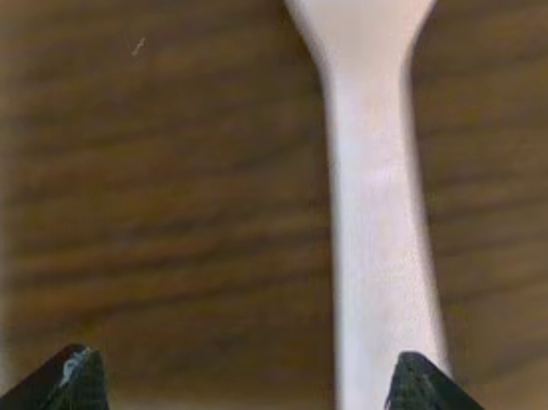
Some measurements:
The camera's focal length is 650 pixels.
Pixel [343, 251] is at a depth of 108 mm.
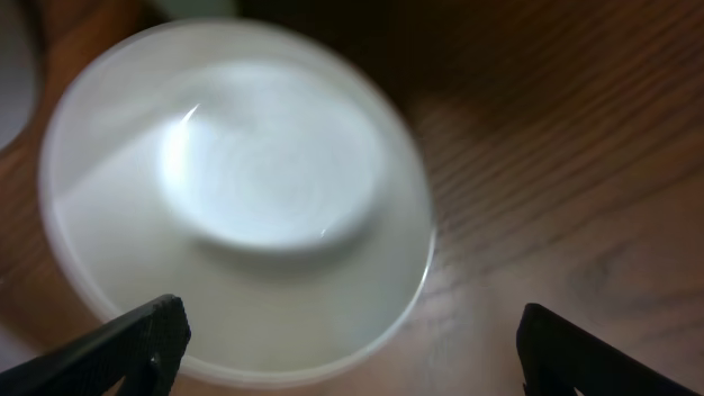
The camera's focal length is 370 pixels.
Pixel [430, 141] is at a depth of 142 mm.
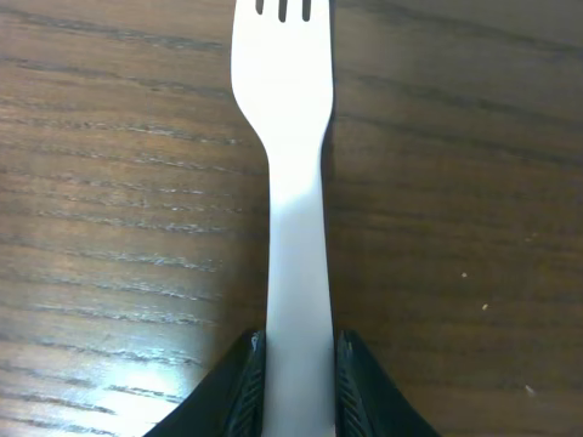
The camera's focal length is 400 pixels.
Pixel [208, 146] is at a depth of 100 mm.
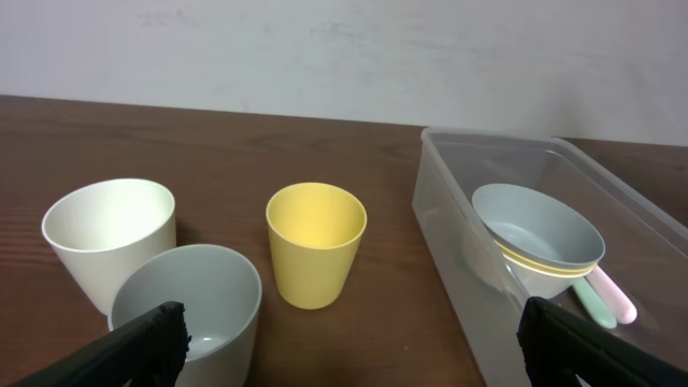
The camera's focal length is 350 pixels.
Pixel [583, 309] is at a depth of 324 mm.
